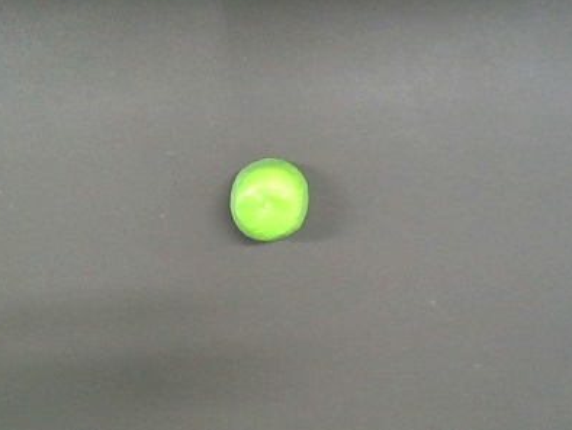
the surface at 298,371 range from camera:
59.0 cm
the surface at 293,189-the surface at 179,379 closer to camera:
the surface at 293,189
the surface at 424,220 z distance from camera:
56.9 cm
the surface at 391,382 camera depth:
59.0 cm
